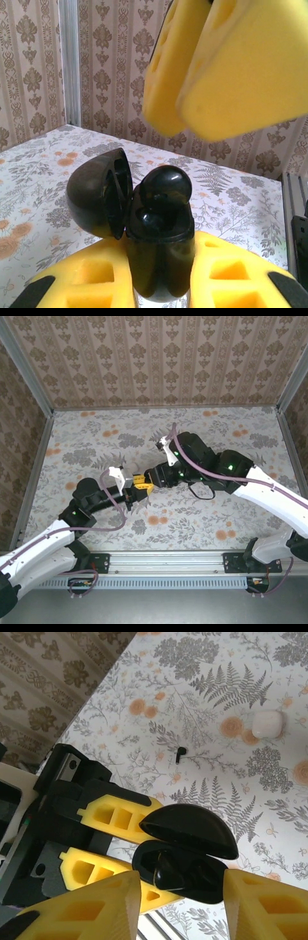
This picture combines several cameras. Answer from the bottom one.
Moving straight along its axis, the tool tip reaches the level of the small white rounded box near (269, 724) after 12.9 in.
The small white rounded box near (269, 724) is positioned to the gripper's right.
